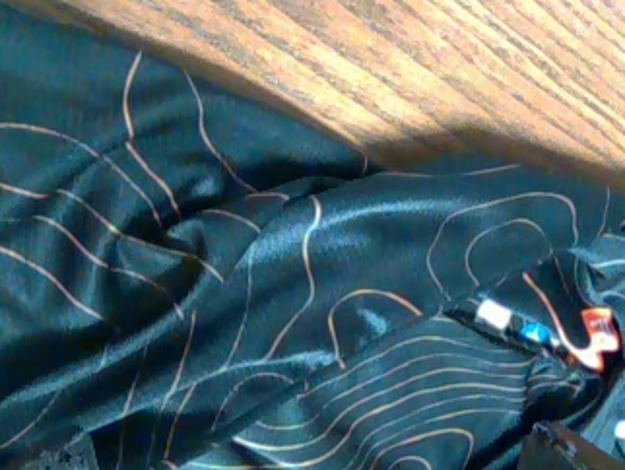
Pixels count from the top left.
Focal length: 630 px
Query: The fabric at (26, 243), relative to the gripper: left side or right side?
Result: left
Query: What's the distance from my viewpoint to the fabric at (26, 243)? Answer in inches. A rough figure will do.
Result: roughly 6 inches
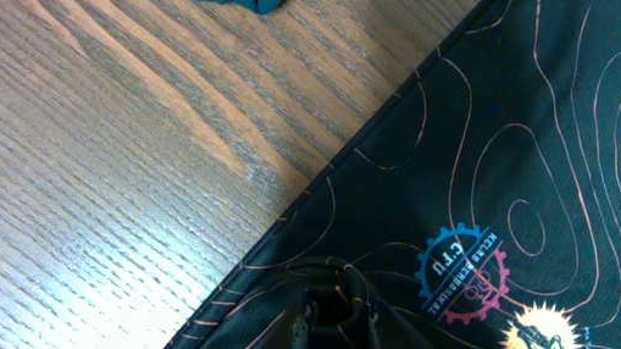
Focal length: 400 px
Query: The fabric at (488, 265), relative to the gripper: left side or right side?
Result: right
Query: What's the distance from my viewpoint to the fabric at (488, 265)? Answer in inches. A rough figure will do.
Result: roughly 7 inches
